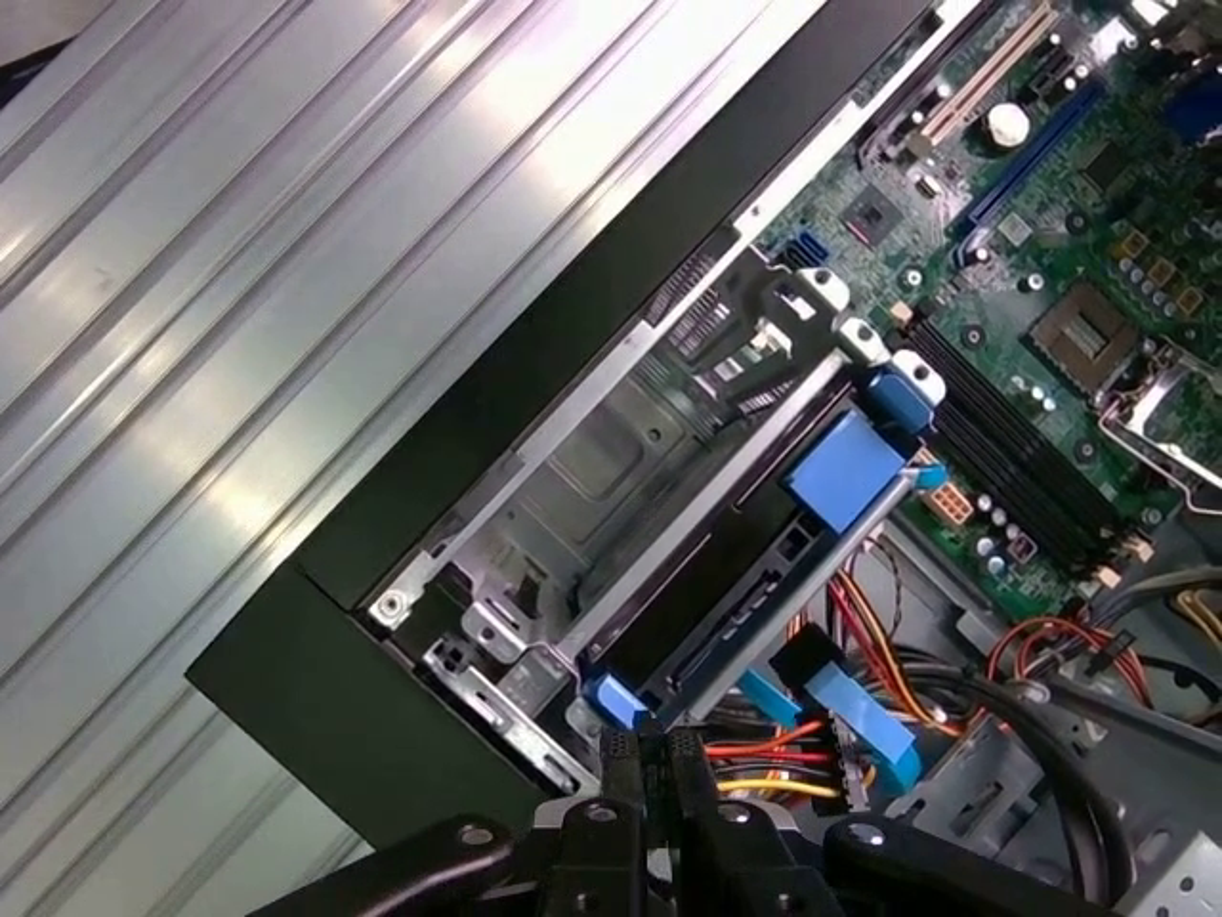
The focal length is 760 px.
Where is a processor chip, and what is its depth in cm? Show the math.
Position in the image: (1083, 333)
Opposite edges: (1055, 306), (1119, 370)
Size in the image = sqrt((1119 - 1055)^2 + (370 - 306)^2) = 91 px
Physical size ≈ 4.2 cm
Distance = focal length * physical size / size in the image = 760 * 4.2 / 91 = 35.1 cm
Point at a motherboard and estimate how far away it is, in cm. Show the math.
Position in the image: (1020, 220)
Opposite edges: (940, 64), (1178, 511)
Size in the image = sqrt((1178 - 940)^2 + (511 - 64)^2) = 506 px
Physical size ≈ 23.7 cm
Distance = focal length * physical size / size in the image = 760 * 23.7 / 506 = 35.6 cm
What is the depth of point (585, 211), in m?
0.358
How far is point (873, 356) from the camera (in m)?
0.197
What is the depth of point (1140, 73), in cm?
35.9
